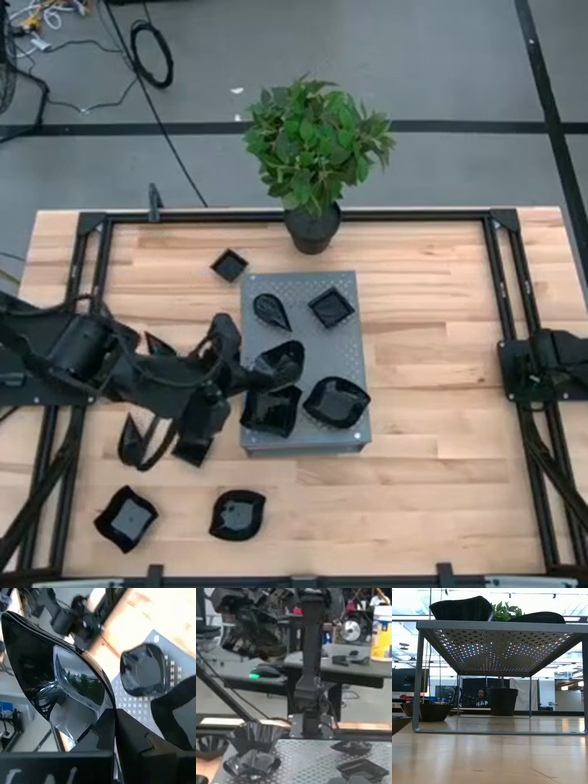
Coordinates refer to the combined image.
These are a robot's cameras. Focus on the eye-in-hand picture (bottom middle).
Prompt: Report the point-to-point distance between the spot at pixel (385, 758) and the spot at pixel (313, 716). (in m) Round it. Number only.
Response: 0.44

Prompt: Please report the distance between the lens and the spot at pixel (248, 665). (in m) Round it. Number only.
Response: 1.76

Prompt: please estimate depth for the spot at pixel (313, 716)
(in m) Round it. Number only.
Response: 1.08

